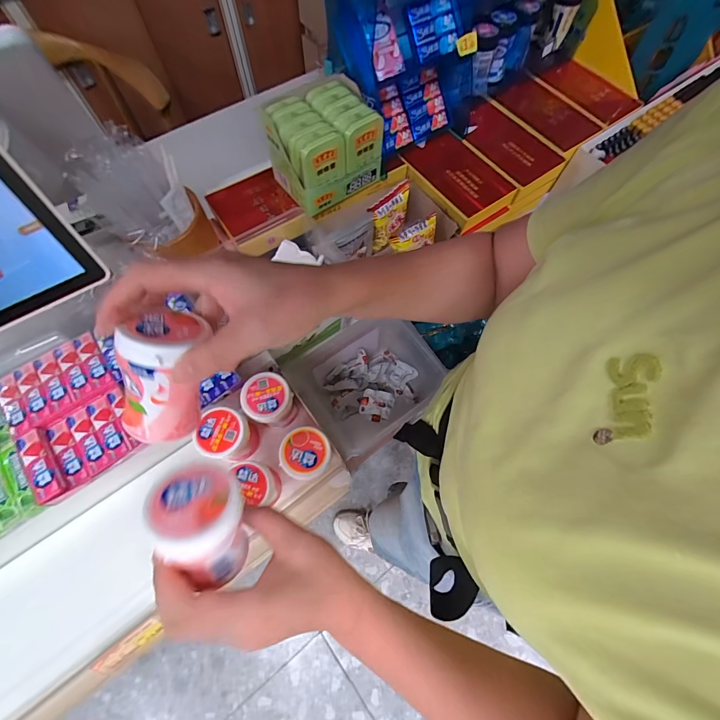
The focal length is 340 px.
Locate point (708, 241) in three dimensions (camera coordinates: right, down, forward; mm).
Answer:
(155, -53, 153)

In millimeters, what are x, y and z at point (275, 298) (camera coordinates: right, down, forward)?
(-51, -38, 209)

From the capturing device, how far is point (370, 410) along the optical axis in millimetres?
580

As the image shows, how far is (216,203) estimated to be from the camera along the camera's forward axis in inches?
18.86

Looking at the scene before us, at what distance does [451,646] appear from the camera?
26.8 centimetres

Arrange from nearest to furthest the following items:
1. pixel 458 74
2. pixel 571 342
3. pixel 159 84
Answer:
pixel 571 342, pixel 458 74, pixel 159 84

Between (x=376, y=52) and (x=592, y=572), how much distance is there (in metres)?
0.553

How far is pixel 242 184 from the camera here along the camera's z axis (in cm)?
50.2

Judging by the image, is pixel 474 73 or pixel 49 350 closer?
pixel 49 350

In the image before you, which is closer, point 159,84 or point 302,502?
point 302,502

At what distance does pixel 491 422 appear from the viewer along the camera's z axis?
0.767 ft

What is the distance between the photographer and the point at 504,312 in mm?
260

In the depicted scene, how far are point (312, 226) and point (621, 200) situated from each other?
1.259ft

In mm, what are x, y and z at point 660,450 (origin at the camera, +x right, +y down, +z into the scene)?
(131, 39, 150)

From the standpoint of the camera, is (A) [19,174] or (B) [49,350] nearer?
(A) [19,174]

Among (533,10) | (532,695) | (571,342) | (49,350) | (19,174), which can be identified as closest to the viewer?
(571,342)

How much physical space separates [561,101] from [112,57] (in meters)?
1.247

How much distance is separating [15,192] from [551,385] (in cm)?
44.2

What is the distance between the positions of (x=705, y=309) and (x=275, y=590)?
0.274m

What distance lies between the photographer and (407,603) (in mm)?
1088

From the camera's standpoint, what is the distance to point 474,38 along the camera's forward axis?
47.5 cm

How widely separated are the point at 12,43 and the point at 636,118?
2.783 feet

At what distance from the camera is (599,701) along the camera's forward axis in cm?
14.7
